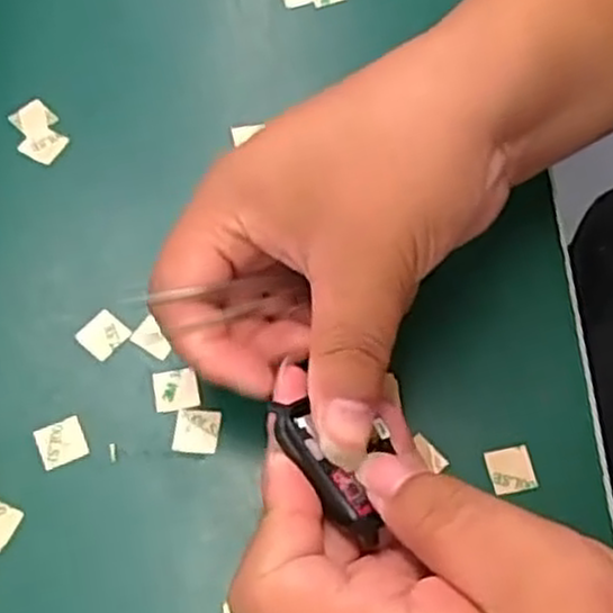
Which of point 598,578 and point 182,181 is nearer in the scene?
point 598,578

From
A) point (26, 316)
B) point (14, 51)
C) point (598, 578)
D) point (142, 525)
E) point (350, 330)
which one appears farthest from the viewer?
point (14, 51)

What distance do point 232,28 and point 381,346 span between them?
20.2 cm

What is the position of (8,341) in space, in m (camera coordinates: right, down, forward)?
(-0.111, 0.013, 0.320)

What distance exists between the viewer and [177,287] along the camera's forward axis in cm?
26.6

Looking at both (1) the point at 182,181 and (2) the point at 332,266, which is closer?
(2) the point at 332,266

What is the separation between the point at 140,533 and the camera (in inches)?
11.19

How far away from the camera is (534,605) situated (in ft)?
0.64

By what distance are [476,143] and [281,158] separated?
60 millimetres

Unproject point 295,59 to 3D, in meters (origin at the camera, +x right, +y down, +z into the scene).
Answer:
(-0.005, -0.111, 0.383)

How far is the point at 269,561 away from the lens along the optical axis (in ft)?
0.70

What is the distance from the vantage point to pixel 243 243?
268 mm

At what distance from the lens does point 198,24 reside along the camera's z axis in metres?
0.39

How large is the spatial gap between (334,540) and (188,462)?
0.07 meters

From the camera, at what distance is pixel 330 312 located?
25.4 cm

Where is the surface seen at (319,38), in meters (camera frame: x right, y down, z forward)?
(0.006, -0.122, 0.387)

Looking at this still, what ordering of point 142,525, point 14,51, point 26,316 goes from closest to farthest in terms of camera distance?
point 142,525 → point 26,316 → point 14,51

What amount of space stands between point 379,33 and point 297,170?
15.5cm

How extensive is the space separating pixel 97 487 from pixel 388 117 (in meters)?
0.16

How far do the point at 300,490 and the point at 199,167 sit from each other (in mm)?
176

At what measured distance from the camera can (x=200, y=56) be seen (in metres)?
0.38

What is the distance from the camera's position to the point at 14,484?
29.3 centimetres

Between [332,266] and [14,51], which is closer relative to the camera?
[332,266]
